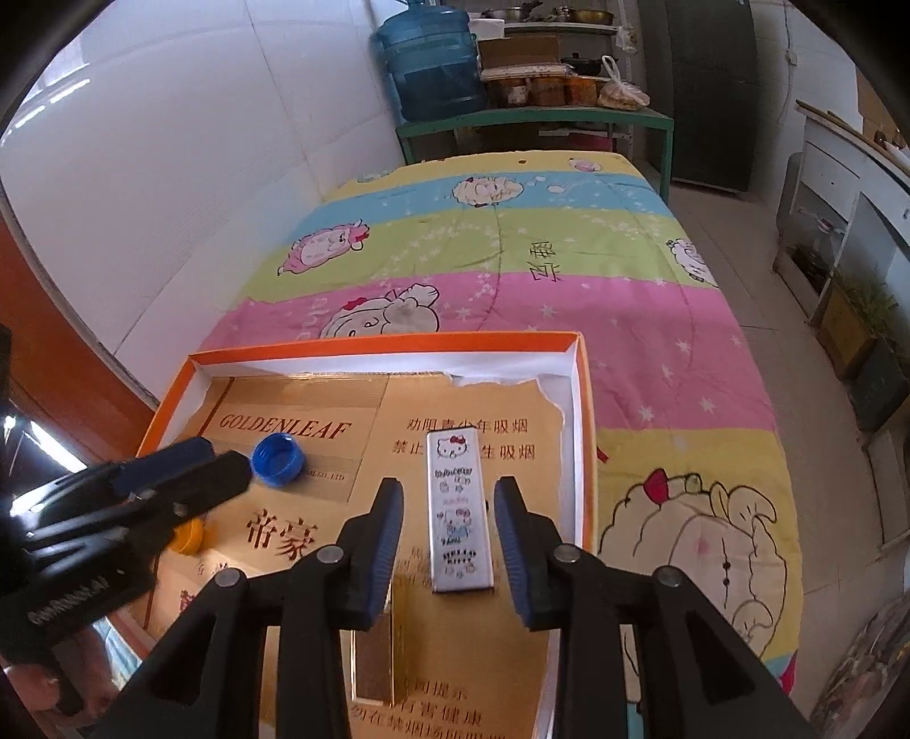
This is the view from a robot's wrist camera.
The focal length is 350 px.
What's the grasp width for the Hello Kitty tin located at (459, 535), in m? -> 0.024 m
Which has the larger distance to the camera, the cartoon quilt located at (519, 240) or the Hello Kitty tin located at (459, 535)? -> the cartoon quilt
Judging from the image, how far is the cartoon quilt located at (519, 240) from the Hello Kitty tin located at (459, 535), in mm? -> 252 mm
